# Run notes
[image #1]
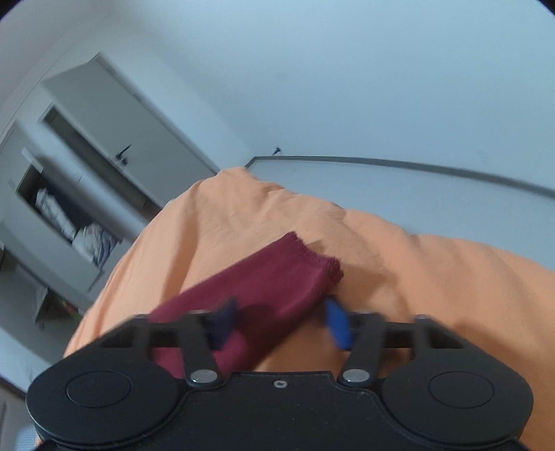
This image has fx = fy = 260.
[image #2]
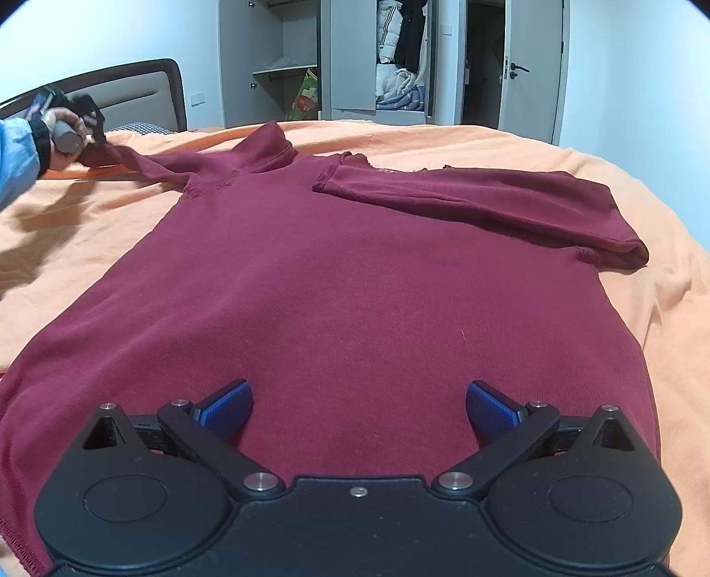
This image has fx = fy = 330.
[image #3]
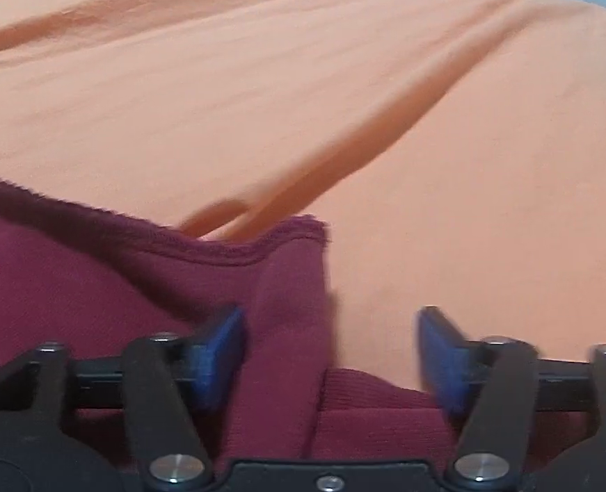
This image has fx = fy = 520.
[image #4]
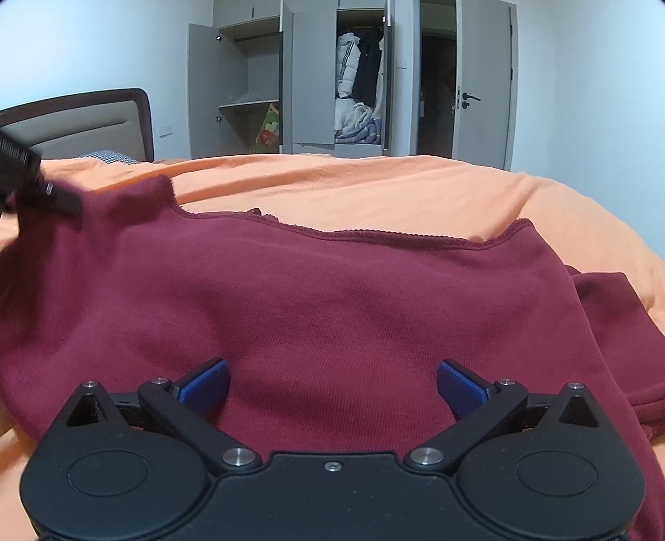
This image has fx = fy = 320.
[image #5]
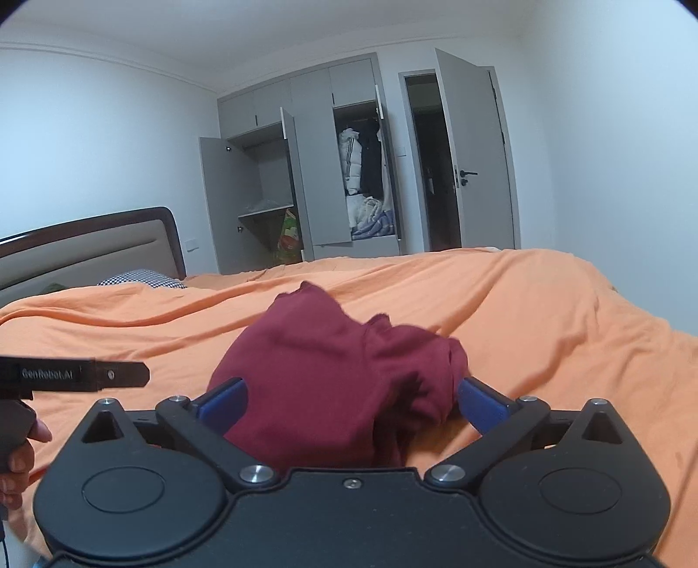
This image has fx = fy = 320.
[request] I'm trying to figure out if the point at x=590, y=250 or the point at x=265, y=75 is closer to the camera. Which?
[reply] The point at x=590, y=250
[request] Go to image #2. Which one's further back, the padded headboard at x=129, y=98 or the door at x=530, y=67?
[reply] The door
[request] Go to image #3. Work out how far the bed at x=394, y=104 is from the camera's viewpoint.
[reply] 0.29 meters
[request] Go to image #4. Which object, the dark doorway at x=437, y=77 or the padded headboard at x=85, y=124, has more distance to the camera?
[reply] The dark doorway
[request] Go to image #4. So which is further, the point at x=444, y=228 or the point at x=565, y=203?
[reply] The point at x=565, y=203
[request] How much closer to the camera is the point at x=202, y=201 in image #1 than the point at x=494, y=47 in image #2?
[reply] 2.66 meters
